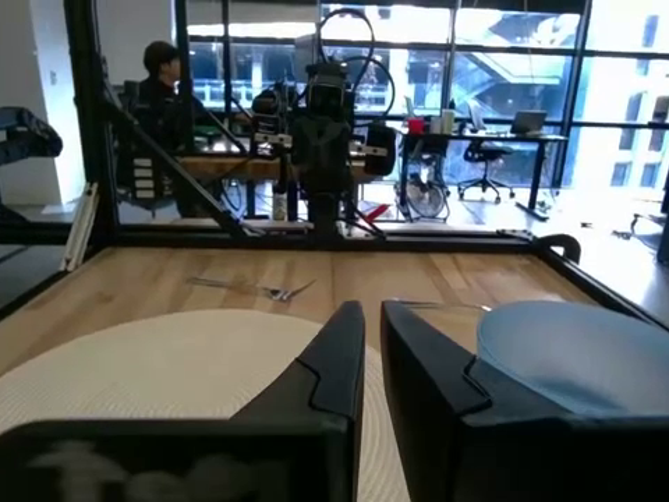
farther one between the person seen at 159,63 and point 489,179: point 489,179
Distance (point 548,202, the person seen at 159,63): 3.75 metres
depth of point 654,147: 4.20 metres
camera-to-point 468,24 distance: 4.13 metres
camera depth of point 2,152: 0.82 metres
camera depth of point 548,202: 4.38 metres
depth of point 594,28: 4.08 metres
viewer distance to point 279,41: 3.92 metres
